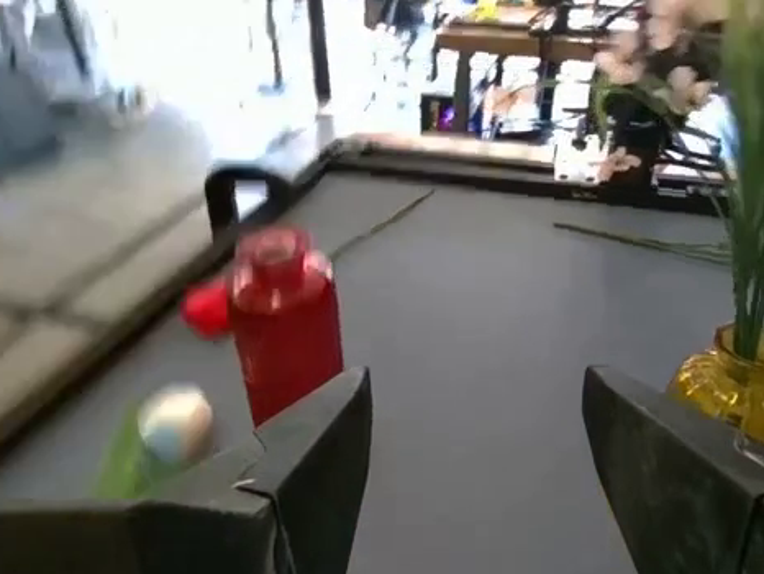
In the horizontal range covered by the red vase at 287,320 and the yellow vase at 743,386, is the red vase at 287,320 at the right or left end?
left
Which would survive longer if the image were gradually cropped from the left: the yellow vase at 743,386 or the red vase at 287,320?
the yellow vase
